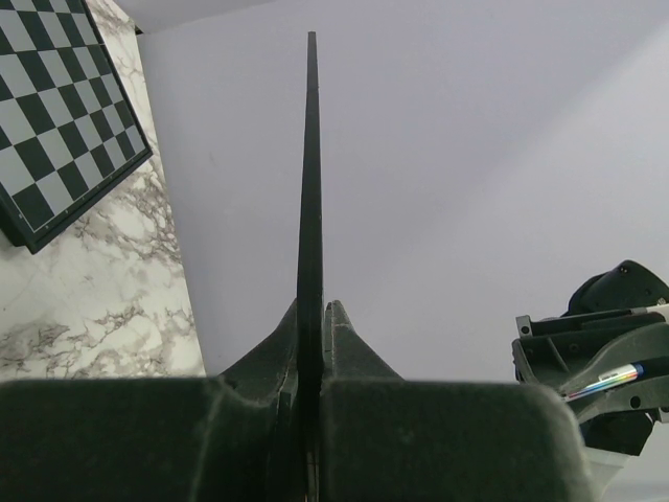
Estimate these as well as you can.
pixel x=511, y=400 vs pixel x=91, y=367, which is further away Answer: pixel x=91, y=367
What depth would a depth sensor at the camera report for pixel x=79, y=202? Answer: about 439 mm
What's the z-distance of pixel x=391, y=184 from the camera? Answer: about 725 mm
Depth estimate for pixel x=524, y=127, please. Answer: about 707 mm
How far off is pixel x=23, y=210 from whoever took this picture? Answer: about 361 mm
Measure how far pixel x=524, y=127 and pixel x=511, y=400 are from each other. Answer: about 779 mm
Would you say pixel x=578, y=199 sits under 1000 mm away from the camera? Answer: yep
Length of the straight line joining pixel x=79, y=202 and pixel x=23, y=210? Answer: about 81 mm
